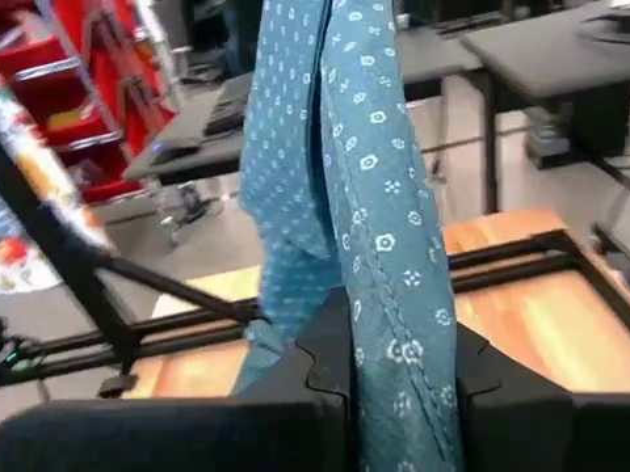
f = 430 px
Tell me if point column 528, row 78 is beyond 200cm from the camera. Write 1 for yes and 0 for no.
0
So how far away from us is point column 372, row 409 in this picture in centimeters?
7.2cm
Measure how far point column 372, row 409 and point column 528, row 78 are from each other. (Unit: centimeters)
77.7cm
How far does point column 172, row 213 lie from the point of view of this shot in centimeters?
279.3cm
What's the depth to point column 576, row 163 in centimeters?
212.5cm
